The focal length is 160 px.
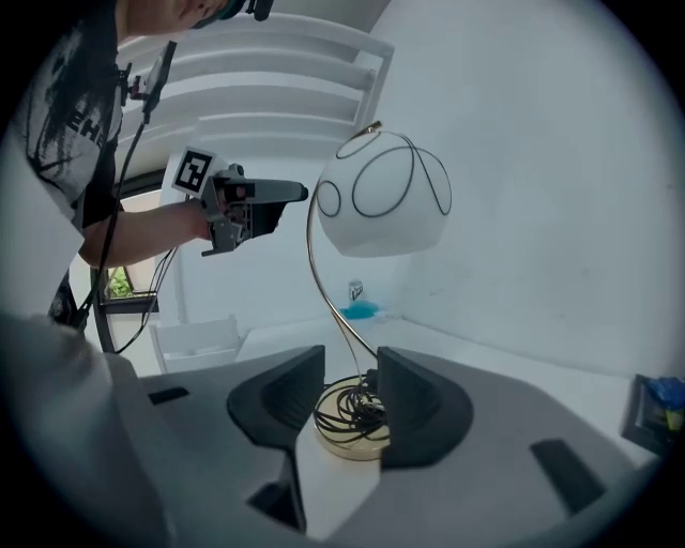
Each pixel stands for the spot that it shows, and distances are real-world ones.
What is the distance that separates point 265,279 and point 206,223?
0.495 m

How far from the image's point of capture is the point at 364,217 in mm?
120

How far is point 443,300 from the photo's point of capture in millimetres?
447

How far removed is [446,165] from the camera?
0.367 meters

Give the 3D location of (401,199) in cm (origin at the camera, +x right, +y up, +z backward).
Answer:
(4.1, 5.1, -10.8)

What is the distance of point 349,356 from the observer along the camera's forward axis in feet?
1.220

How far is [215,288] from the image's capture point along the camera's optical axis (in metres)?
0.578

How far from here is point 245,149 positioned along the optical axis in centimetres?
61.7

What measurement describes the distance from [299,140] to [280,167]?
207mm

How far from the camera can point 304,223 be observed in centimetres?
72.6

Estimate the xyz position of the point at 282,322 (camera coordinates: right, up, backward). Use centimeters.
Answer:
(-28.8, -23.9, -68.5)

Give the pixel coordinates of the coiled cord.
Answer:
(345,410)

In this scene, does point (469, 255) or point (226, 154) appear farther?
point (226, 154)

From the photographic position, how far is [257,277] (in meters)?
0.649

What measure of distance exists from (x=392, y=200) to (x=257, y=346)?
573 mm

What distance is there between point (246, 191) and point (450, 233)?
48.2 centimetres

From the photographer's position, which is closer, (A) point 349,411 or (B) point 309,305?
(A) point 349,411

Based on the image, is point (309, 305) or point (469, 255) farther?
point (309, 305)
